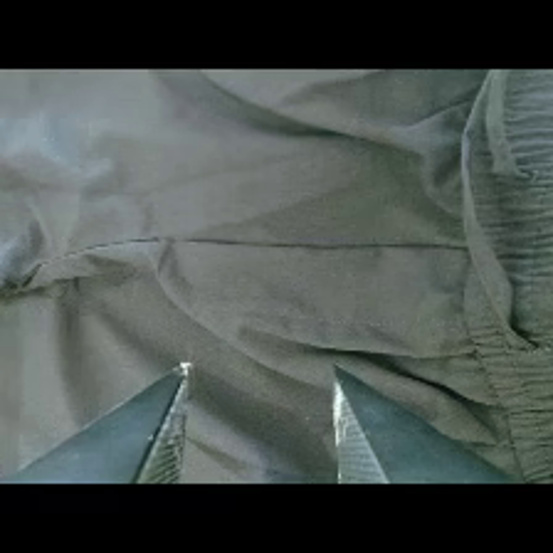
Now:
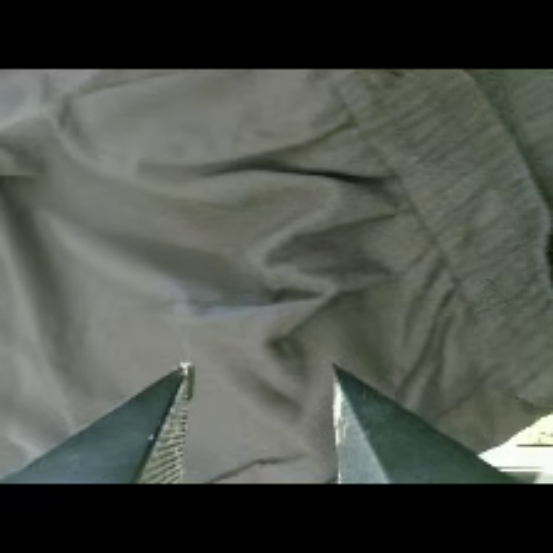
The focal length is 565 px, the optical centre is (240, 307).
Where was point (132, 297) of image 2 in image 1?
hidden
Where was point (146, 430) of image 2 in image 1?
on the gripper
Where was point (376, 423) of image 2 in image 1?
on the gripper
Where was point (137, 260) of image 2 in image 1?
hidden
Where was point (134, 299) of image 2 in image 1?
hidden
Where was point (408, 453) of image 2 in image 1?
on the gripper
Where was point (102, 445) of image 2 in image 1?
on the gripper
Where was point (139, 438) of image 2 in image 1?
on the gripper
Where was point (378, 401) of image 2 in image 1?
on the gripper
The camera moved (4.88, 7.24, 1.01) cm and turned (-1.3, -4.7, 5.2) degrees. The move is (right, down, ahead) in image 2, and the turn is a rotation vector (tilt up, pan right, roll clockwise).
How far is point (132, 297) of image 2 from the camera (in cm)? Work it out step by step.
In image 1: hidden, so can't triangulate
Depth ≈ 32.8 cm
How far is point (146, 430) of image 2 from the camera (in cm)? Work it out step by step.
In image 1: it moves with the camera, so can't triangulate
Depth ≈ 12.3 cm
